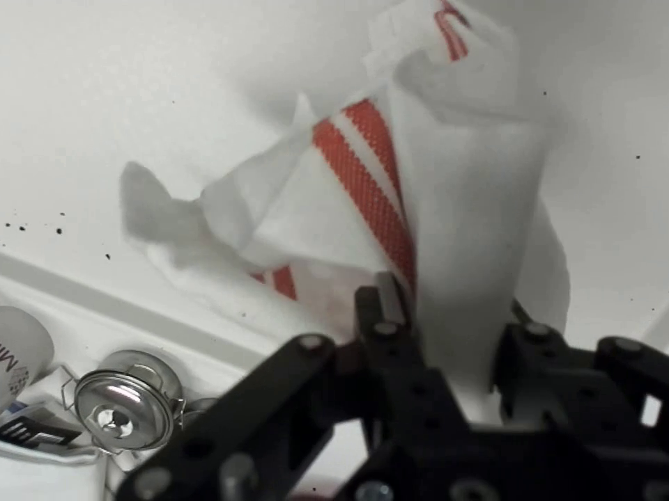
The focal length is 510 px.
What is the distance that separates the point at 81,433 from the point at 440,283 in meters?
0.504

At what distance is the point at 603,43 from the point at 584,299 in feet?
0.618

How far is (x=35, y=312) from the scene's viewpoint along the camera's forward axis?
495 millimetres

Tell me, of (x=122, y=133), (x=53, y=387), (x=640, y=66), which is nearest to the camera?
(x=640, y=66)

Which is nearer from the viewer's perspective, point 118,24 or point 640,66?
point 640,66

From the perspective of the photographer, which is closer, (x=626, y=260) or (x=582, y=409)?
(x=582, y=409)

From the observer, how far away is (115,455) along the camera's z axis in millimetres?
516

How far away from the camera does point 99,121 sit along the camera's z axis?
0.395 metres

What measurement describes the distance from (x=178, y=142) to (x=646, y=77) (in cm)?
32.7

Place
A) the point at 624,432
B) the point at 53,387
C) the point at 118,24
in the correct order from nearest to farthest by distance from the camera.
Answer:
1. the point at 624,432
2. the point at 118,24
3. the point at 53,387

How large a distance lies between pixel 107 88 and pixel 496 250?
0.348m

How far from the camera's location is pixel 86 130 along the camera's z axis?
40.0cm

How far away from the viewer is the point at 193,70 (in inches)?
14.43

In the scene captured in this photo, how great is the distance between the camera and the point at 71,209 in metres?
0.435

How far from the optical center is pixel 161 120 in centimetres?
38.7

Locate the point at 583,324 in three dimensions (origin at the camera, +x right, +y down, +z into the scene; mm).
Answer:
(201, 60, 413)

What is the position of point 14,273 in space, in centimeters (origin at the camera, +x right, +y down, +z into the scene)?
(-28.9, 2.1, 46.3)

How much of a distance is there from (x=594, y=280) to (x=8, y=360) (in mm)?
502

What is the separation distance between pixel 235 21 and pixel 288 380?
30.8cm

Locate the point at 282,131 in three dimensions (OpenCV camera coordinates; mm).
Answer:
(-38, -88, 377)

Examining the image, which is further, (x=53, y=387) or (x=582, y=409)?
(x=53, y=387)

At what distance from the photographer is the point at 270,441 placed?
0.315 ft

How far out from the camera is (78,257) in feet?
1.502
